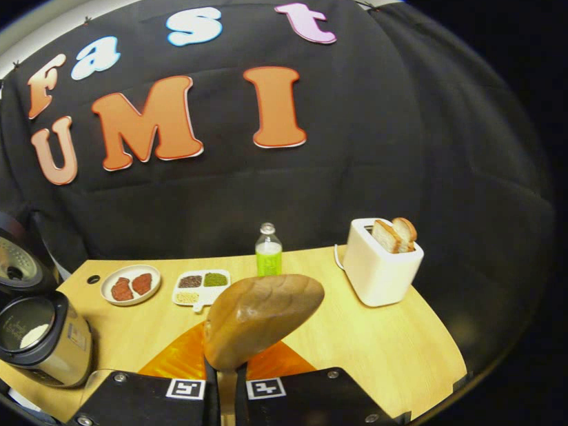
Point to a brown wooden spoon. Answer "can't see it" if you can't see it.
Answer:
(259, 316)
is there a white toaster here
Answer:
yes
How far is point (385, 339) from where the picture was taken?
Answer:
about 37.7 cm
Point to the green bottle. Answer "can't see it" if you can't see it.
Answer:
(268, 252)
